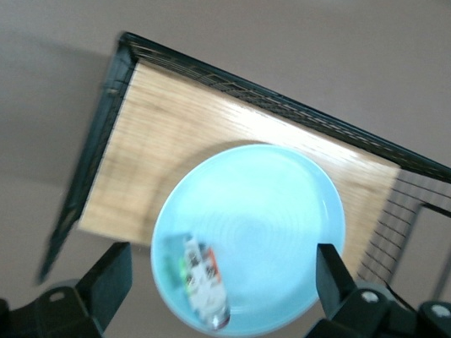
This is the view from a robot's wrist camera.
[INFO] the pale blue round plate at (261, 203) offset left or right of the gripper: right 2.6 cm
[INFO] fingertip plane to the pale blue round plate: 14.9 cm
